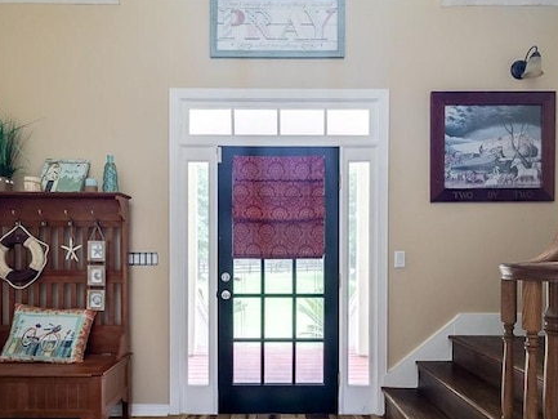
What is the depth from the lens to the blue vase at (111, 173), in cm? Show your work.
Edge pixels: (110, 154), (110, 192)
Physical size across the line of sight ~ 27.4 cm
Size in pixels = 192 - 154 = 38 px
Focal length ~ 410 px
Depth = focal length * physical size / size in pixels = 410 * 27.4 / 38 = 295.6 cm
